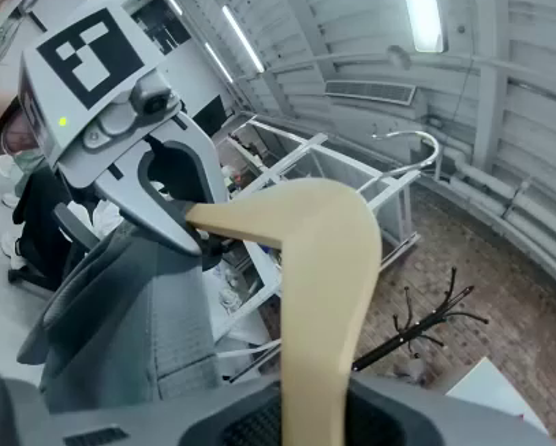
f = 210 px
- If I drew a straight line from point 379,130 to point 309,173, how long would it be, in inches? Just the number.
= 32.5
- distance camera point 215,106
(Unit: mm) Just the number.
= 2991
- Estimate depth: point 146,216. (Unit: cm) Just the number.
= 14.0
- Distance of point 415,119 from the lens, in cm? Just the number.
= 144.4
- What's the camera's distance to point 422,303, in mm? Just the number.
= 1098
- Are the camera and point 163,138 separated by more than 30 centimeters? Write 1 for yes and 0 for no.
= 0
